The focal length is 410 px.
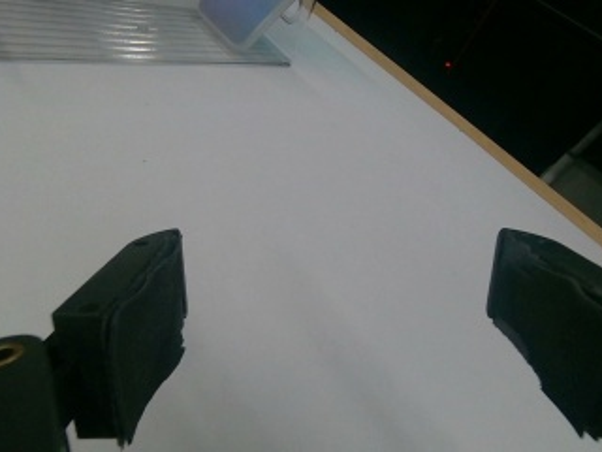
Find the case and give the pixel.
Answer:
(245,17)

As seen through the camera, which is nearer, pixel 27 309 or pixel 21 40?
pixel 27 309

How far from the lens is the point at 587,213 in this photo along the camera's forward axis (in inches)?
60.39

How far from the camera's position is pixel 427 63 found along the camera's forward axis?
177.0 centimetres

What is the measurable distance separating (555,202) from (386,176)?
242 millimetres

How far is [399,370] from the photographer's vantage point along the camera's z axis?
0.194 metres

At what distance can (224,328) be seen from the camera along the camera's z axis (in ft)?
0.574

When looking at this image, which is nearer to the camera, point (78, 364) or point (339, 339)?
point (78, 364)

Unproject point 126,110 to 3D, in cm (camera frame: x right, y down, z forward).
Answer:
(-10.6, -7.1, 24.9)

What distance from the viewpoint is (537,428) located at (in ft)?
0.662

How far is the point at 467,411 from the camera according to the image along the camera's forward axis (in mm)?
193

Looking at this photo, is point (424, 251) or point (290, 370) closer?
point (290, 370)

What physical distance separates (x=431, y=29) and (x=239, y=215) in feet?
5.419

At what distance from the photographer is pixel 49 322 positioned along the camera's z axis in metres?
0.150

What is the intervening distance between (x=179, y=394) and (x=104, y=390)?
97 millimetres

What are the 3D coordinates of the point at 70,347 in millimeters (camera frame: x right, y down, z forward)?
(-35, 18, 61)

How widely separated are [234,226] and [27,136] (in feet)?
0.372

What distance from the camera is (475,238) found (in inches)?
11.80
